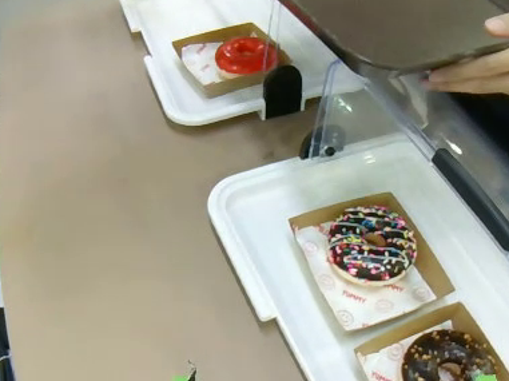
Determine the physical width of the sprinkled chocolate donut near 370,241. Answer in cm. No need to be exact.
9 centimeters
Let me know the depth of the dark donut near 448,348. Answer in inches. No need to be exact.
17 inches
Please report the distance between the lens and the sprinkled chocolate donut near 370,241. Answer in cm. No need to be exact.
50 centimeters
